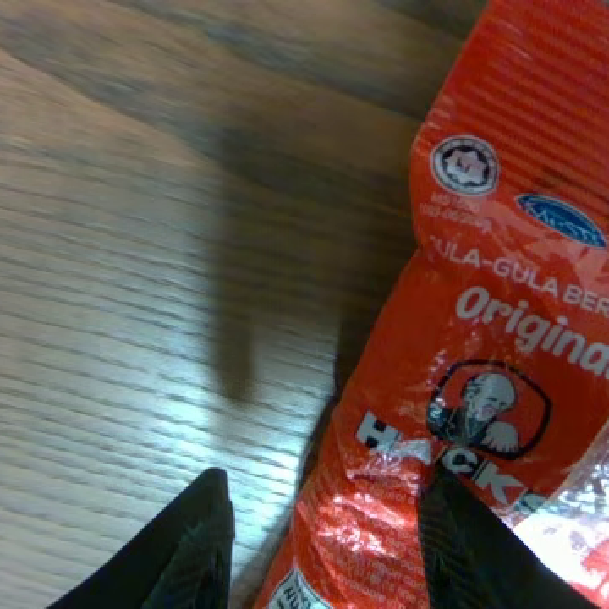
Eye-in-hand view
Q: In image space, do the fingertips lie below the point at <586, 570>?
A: no
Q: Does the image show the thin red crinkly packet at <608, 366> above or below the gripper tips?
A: above
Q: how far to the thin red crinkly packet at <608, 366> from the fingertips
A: 2.1 in
